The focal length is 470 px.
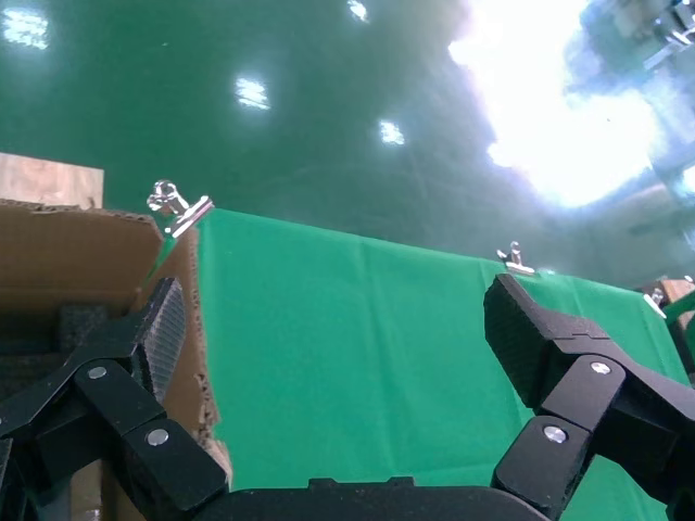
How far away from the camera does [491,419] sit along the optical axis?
2.453 ft

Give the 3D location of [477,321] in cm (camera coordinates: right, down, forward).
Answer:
(21.2, 10.2, 80.3)

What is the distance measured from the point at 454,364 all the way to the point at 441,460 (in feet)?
0.472

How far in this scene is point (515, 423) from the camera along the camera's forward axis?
2.535 ft

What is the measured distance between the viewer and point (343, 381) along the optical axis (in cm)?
61.9

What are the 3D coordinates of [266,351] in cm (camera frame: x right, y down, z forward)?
(-10.0, 11.1, 57.2)

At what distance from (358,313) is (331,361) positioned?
85 mm

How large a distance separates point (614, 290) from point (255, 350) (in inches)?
34.87

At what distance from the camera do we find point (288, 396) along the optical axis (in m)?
0.570

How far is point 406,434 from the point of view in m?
0.649

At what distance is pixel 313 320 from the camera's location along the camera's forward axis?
622 millimetres

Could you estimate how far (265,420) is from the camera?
0.545 m

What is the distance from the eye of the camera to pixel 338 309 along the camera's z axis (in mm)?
649

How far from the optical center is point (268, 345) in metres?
0.575

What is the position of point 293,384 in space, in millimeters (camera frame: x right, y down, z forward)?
(-68, 154, 578)
